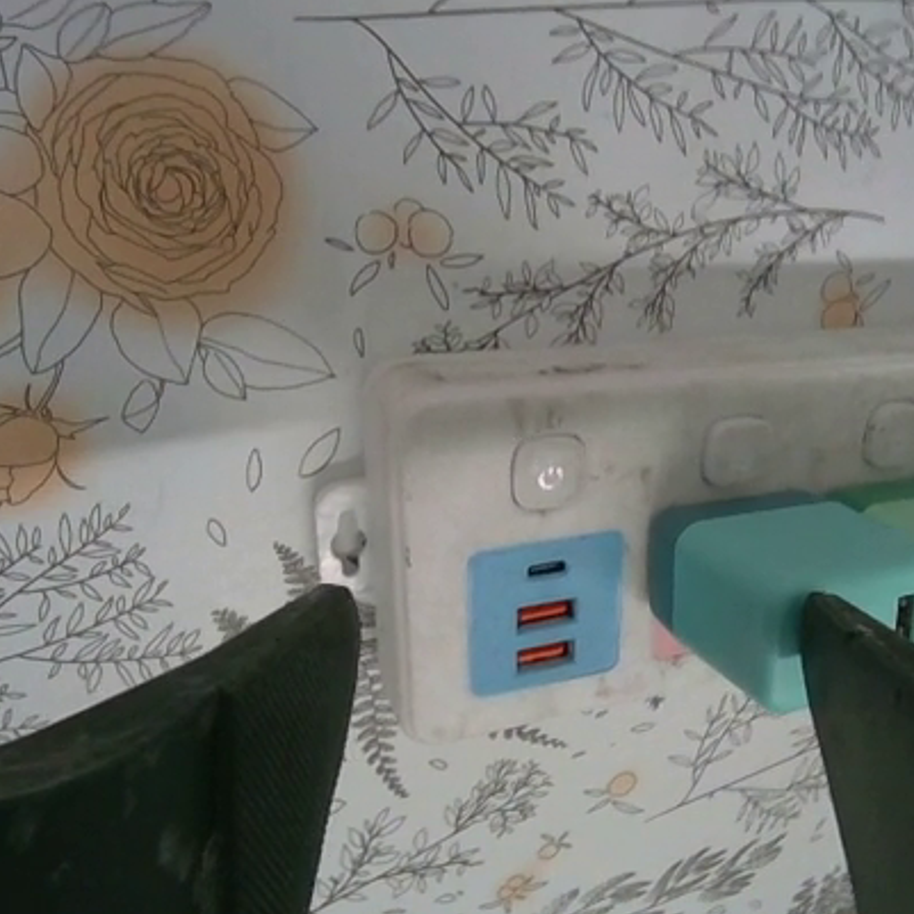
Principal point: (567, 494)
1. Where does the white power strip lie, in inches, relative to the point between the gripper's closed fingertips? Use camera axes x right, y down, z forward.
(1.0, -1.3, 1.2)
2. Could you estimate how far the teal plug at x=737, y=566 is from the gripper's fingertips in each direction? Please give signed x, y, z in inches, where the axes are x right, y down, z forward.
(1.2, -0.2, 0.5)
